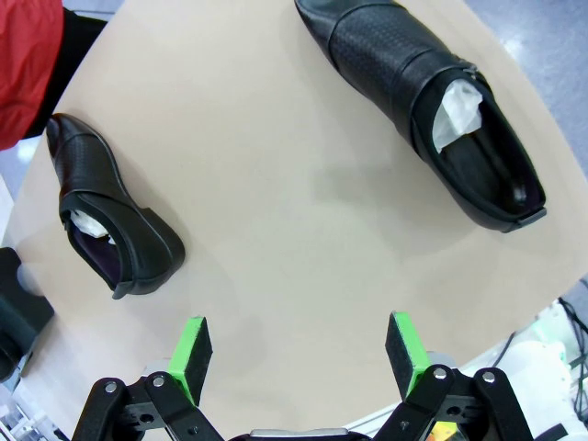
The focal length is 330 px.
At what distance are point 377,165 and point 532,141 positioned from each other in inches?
6.19

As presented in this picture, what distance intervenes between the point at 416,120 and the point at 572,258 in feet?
0.812

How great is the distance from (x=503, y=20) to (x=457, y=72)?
1.192 meters

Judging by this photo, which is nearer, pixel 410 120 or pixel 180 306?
pixel 410 120

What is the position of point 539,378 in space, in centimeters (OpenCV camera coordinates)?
(35.0, 21.5, 34.7)

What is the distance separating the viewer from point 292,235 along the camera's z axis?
1.085 ft

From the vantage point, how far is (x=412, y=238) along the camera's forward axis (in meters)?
0.303

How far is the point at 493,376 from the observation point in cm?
8.0

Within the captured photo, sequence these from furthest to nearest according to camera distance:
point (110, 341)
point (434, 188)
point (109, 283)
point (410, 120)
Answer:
point (110, 341) → point (109, 283) → point (434, 188) → point (410, 120)

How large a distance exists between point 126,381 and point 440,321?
48.7 centimetres

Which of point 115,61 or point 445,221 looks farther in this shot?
point 115,61

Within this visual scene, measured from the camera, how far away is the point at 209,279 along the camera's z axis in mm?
369

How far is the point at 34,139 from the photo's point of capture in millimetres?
1521

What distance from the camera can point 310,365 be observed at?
1.203ft

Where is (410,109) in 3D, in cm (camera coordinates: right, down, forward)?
(7.5, -7.6, 19.7)

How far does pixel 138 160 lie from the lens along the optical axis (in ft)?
1.159

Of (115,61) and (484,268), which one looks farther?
(115,61)

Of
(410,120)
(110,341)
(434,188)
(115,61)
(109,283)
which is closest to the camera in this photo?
(410,120)

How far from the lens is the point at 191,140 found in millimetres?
331

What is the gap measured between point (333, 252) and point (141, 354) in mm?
332

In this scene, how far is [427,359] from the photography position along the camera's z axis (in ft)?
0.313

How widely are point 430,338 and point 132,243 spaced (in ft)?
1.051

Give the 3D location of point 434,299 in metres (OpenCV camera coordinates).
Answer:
(0.142, 0.073, 0.312)
